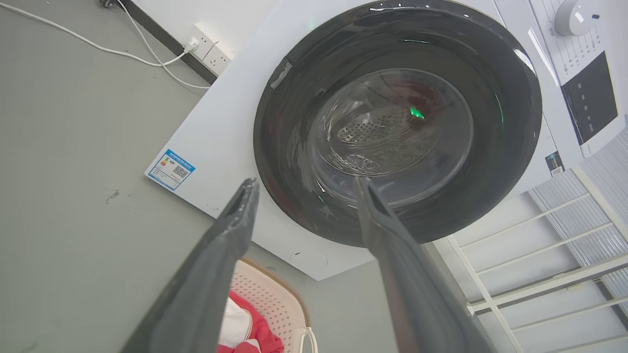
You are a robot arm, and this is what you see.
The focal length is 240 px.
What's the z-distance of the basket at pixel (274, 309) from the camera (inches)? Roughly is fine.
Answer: Relative to the camera, the basket at pixel (274, 309) sits at a depth of 22in.
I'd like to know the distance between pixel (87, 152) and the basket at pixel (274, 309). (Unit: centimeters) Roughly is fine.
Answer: Measured in 3D, the distance from pixel (87, 152) to the basket at pixel (274, 309) is 57cm.
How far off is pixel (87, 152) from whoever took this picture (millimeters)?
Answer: Seen from the camera, pixel (87, 152) lies at a depth of 529mm.
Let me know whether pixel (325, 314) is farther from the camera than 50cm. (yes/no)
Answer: Yes
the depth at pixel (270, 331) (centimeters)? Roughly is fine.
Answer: The camera is separated from pixel (270, 331) by 55cm.
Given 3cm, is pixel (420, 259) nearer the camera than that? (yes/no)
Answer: No
